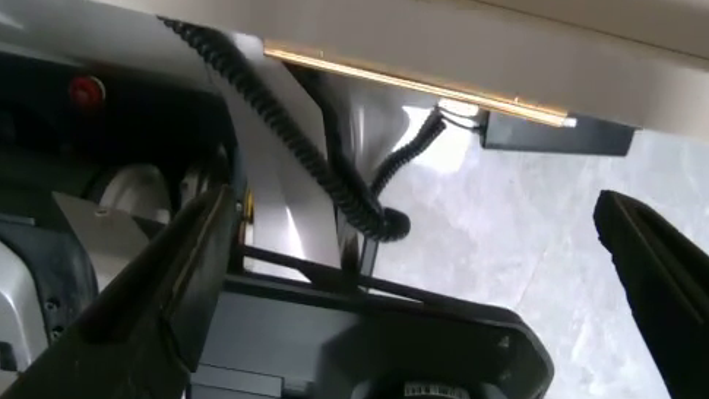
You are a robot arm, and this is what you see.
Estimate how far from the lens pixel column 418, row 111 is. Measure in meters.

0.711 meters

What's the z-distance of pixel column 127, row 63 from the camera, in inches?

18.4 inches

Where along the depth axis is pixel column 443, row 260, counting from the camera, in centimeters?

83.6 centimeters

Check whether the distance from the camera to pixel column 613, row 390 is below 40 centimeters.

no

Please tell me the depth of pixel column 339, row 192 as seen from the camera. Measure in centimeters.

50.4 centimeters

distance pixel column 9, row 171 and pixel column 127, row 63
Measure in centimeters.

15.5 centimeters

